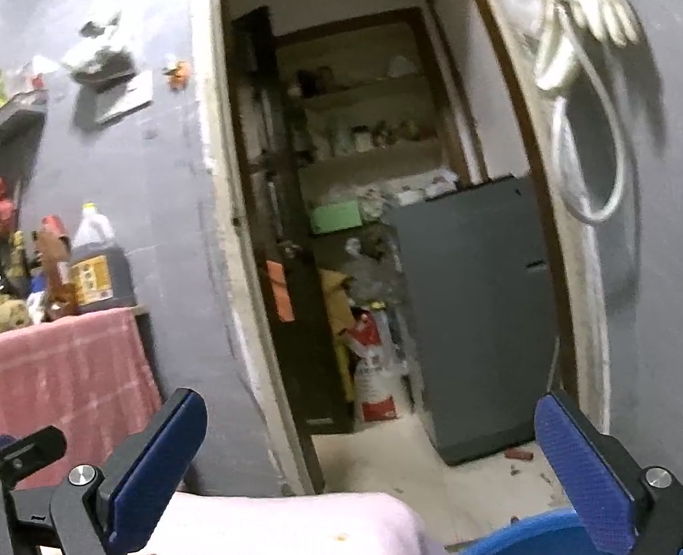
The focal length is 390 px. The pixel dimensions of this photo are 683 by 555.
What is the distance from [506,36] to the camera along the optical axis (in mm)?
725

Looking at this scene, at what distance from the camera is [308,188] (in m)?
2.023

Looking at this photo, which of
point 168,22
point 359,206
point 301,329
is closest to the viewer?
point 168,22

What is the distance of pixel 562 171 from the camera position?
57.8cm

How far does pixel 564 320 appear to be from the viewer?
0.809m

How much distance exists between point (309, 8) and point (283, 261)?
4.661 ft

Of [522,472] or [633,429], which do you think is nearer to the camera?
[633,429]

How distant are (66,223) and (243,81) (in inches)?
44.51

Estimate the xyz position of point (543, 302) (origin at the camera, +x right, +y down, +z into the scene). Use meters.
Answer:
(0.615, 0.075, 1.086)

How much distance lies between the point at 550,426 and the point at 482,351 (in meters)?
1.089

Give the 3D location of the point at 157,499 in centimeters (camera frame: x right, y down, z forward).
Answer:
(-4.4, 5.1, 7.4)

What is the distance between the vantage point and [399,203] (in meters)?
1.919

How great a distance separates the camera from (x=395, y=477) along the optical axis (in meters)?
1.186

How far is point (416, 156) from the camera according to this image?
6.529ft

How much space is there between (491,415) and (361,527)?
37.48 inches

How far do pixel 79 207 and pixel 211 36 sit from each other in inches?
20.47

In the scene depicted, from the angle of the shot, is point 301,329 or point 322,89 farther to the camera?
point 322,89

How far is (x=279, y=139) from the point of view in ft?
5.281

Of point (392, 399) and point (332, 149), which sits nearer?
point (392, 399)

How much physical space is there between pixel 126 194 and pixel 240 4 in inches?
56.91

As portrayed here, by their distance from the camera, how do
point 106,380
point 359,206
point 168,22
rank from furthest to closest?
point 359,206
point 168,22
point 106,380

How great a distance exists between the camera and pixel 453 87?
70.65 inches

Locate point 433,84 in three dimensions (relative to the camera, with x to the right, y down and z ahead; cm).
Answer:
(47.4, -102.7, 186.5)
